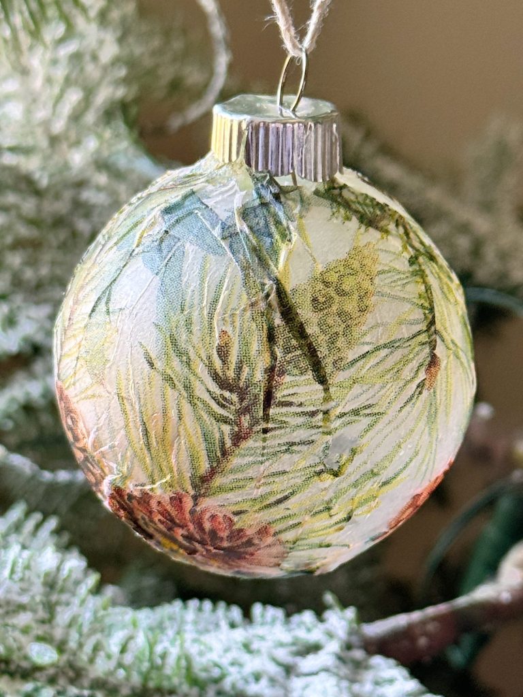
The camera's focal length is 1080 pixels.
The scene depth at the ornament hanging loop at pixel [284, 79] is 17.4 centimeters.
The round ball ornament at pixel [265, 352] sits 16.3 centimeters from the camera.
From the viewpoint of this photo, the spot at pixel [167, 416] is 16.6 centimeters away.
